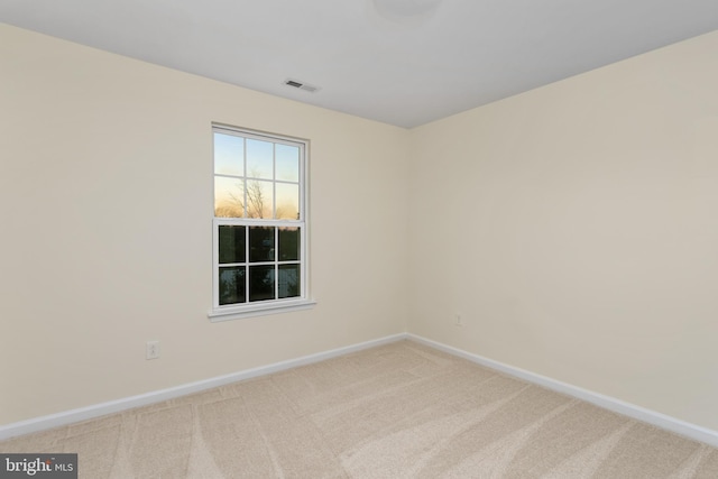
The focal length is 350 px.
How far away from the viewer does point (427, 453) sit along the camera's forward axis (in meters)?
2.04

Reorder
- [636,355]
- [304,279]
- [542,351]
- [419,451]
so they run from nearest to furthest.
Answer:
[419,451]
[636,355]
[542,351]
[304,279]

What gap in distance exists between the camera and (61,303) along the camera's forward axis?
7.61 ft

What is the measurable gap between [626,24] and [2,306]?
13.5 ft

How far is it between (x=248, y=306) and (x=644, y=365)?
303cm

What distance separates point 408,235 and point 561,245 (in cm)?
174

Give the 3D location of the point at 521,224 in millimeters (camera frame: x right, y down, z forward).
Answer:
(1439, -129, 3115)

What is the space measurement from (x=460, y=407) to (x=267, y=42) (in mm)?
2856

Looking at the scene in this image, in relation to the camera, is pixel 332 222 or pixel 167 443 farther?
pixel 332 222

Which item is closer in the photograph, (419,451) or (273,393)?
(419,451)

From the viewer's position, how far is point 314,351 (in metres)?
3.49

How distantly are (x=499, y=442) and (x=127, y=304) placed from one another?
268 centimetres

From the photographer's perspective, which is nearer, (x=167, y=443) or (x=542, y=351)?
(x=167, y=443)

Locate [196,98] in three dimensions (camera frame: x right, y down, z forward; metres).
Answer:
(-1.28, -1.12, 2.77)

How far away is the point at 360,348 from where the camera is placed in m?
3.81

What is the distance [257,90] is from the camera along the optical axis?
9.96 ft

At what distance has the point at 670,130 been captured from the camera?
2.29m

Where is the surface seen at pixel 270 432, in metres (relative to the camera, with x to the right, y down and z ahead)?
(-0.56, 1.23, 2.24)

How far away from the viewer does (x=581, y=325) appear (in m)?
2.73

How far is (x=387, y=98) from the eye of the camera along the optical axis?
3205 millimetres

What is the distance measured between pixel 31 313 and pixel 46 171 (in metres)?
0.91

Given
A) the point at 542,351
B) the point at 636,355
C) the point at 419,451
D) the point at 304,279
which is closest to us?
the point at 419,451

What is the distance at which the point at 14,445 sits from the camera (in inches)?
82.2
